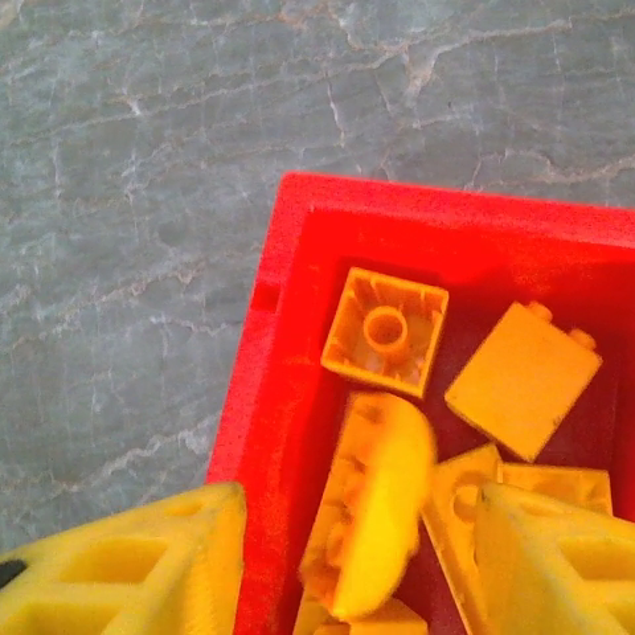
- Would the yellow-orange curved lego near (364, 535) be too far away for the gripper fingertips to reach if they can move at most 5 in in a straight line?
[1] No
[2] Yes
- 1
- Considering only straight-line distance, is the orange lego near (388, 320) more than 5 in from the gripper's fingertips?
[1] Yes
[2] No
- 2
